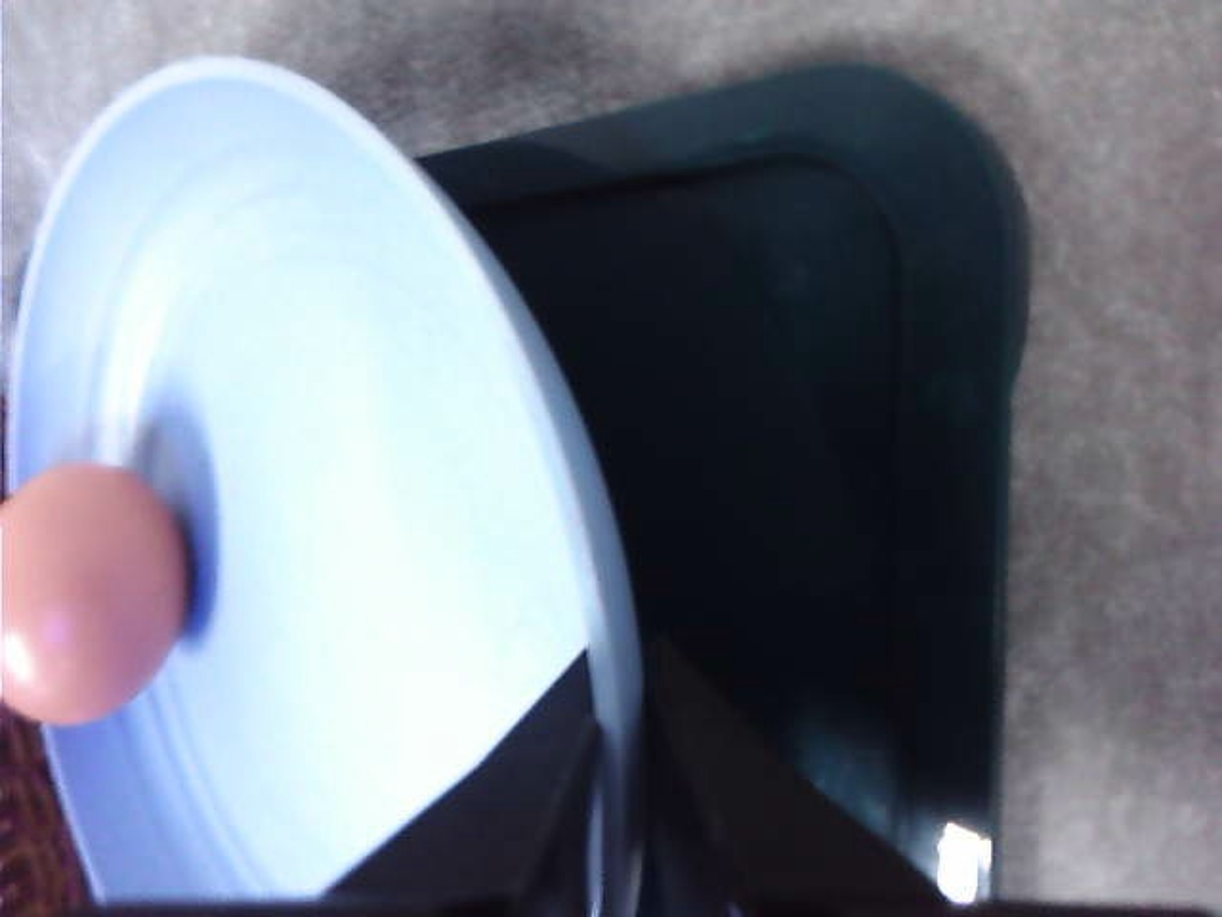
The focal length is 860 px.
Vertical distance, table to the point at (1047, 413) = 0.0 inches
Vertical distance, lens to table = 4.3 inches
